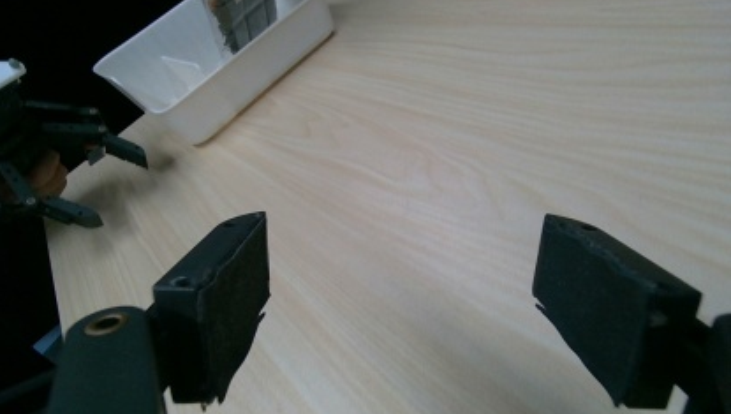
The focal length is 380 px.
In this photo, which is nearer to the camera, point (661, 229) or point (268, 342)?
point (661, 229)

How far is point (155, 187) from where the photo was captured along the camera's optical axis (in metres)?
0.380

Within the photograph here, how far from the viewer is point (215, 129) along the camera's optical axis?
38.5cm

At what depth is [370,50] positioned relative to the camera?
0.371m

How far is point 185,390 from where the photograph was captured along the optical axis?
6.7cm

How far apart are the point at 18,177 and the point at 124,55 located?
0.586 ft

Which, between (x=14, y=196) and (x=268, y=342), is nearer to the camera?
(x=268, y=342)

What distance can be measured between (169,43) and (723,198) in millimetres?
506

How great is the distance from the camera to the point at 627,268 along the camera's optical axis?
6.8cm

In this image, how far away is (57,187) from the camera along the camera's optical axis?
0.373 meters

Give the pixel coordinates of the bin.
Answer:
[210,67]

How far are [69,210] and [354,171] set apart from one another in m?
0.242

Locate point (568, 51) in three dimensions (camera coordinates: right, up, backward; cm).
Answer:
(13.3, 10.2, -25.0)

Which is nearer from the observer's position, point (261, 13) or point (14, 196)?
point (14, 196)

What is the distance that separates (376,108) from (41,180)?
31.1cm

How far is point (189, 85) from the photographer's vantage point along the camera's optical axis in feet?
1.488

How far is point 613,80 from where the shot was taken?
8.61 inches

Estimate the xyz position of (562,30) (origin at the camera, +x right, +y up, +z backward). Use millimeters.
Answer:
(138, 123, -266)
